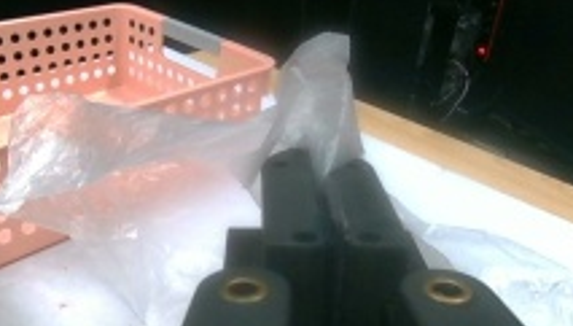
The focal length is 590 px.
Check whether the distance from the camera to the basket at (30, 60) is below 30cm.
No.
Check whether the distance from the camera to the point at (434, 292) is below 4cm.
No.
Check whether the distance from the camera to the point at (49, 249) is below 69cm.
Yes.
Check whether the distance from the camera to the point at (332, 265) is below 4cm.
No.
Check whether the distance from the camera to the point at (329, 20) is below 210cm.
Yes.
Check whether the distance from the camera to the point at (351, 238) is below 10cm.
Yes.
